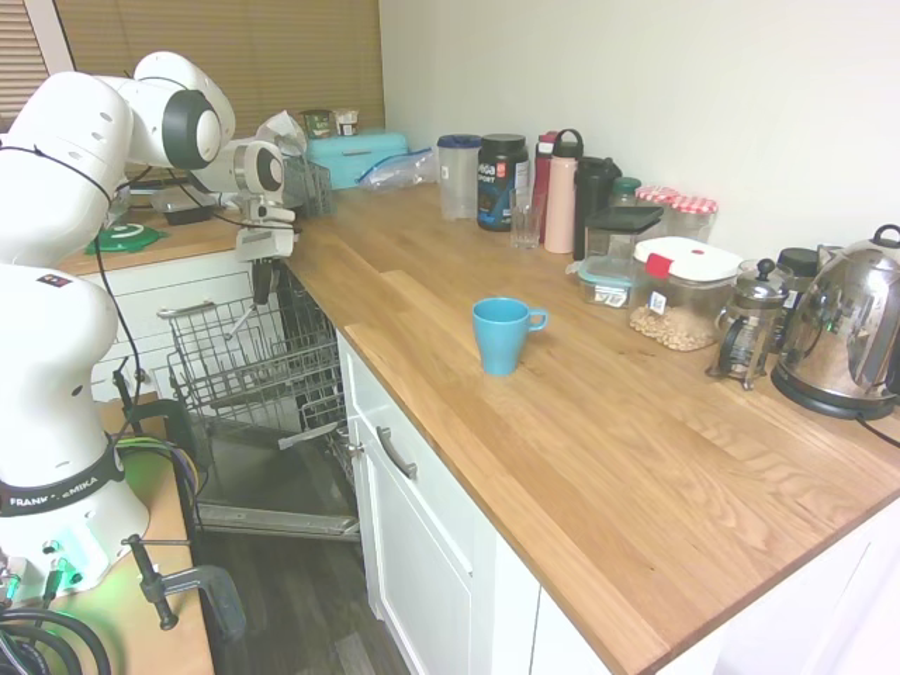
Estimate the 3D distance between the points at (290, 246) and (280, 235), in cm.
3.1
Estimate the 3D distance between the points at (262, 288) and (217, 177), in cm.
24.8
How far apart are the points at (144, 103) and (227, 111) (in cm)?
19.9
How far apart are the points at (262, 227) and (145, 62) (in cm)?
43.6
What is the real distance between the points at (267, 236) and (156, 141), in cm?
46.5
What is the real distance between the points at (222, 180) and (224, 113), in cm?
25.9
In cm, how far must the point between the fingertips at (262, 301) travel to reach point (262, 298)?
1.0
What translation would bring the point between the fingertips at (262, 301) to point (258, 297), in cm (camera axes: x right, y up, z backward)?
-0.6, 0.9, 1.1
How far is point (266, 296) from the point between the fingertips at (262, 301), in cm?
1.6
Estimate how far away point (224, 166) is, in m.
1.10
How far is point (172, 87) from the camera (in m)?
0.73
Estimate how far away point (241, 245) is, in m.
1.27
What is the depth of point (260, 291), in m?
1.23
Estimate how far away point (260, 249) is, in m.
1.20
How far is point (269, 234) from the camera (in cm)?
118.4
